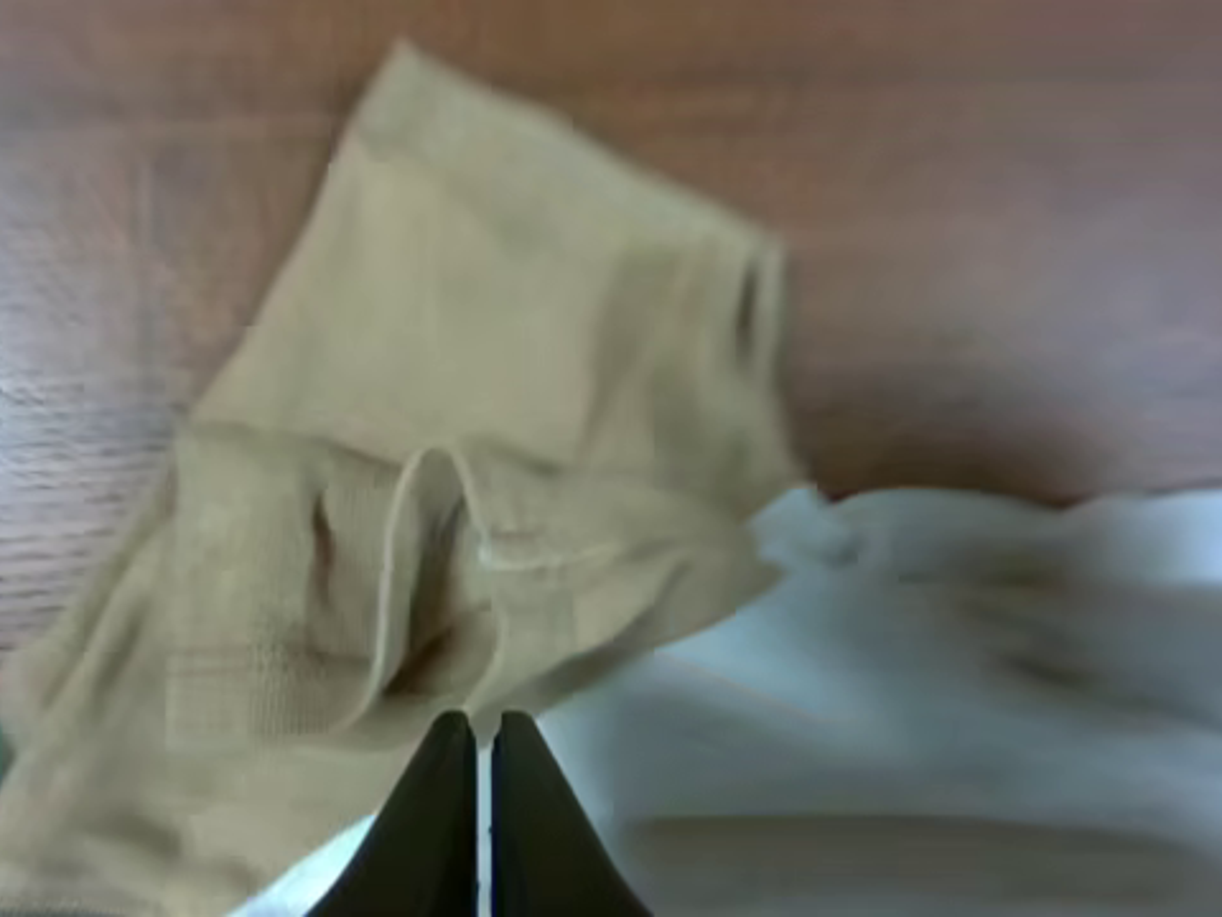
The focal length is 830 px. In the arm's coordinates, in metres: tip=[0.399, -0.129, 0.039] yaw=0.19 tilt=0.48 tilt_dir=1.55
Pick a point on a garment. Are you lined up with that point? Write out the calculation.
Garment: at (482, 454)
Spot straight below the gripper: (460, 660)
Error right in the picture: about 0.004 m
Error up in the picture: about 0.035 m
Picture right, in the arm's axes = (cos(yaw), sin(yaw)) = (cos(0.19), sin(0.19)) = (0.982, 0.189)
Picture up, in the arm's axes = (-sin(yaw), cos(yaw)) = (-0.189, 0.982)
Move = error right * picture right + error up * picture up = 0.004 * (0.982, 0.189) + 0.035 * (-0.189, 0.982) = (-0.003, 0.035) m
New position = tip + move = (0.399, -0.129) + (-0.003, 0.035) = (0.396, -0.094) m
Distance to move = sqrt((-0.003)^2 + 0.035^2) = 0.035 m
Lined up (within 0.02 m)? 0.035 >= 0.02, so no
